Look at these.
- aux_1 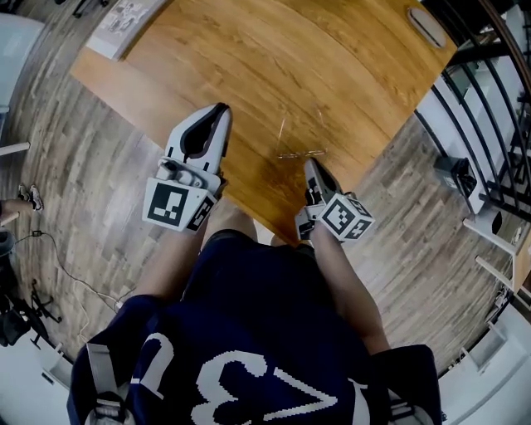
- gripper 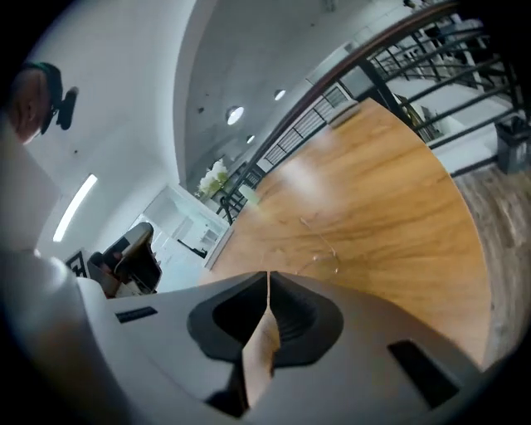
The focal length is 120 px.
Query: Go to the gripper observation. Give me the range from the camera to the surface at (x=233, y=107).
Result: 232 cm
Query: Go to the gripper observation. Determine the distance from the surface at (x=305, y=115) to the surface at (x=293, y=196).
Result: 638 cm
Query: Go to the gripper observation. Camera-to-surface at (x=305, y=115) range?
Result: 473 cm
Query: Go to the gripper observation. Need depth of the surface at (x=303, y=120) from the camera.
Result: 497 cm
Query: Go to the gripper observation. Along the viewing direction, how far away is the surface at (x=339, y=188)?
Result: 22 cm
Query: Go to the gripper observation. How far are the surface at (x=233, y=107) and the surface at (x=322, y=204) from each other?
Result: 329 cm
